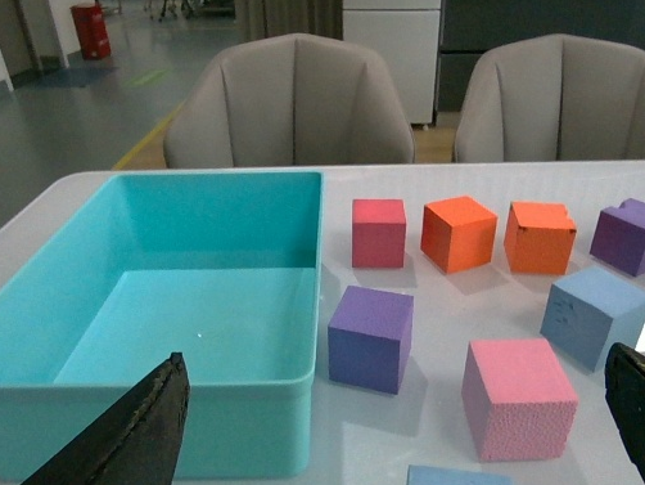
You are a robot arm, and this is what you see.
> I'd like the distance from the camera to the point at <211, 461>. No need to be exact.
It's roughly 13 inches from the lens.
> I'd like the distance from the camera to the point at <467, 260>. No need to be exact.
It's roughly 22 inches from the lens.
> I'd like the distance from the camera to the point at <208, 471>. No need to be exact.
It's roughly 14 inches from the lens.
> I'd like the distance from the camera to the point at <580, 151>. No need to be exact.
It's roughly 42 inches from the lens.
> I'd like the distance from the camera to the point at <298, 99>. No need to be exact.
It's roughly 42 inches from the lens.
